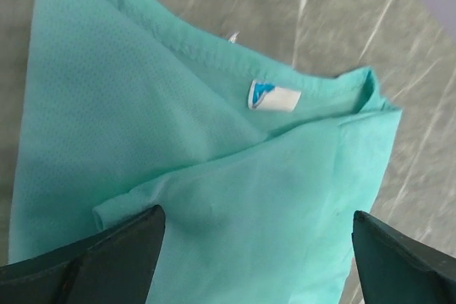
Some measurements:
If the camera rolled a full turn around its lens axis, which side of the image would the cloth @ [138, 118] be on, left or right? left
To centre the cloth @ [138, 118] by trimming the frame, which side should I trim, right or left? right
